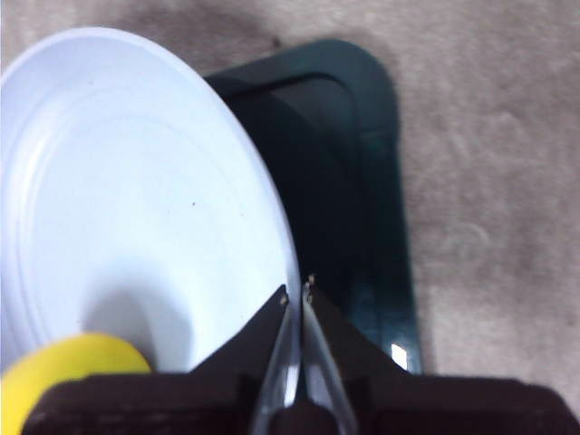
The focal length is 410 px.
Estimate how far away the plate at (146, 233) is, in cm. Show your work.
True size ≈ 13.0 cm
Edge pixels: (150, 41), (150, 361)
Size in the image = 361 − 41 = 320 px
Depth = focal length × true size ÷ size in the image = 410 × 13.0 ÷ 320 = 16.7 cm
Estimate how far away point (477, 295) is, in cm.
13.4
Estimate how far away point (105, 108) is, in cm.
17.0
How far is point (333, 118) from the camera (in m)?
0.147
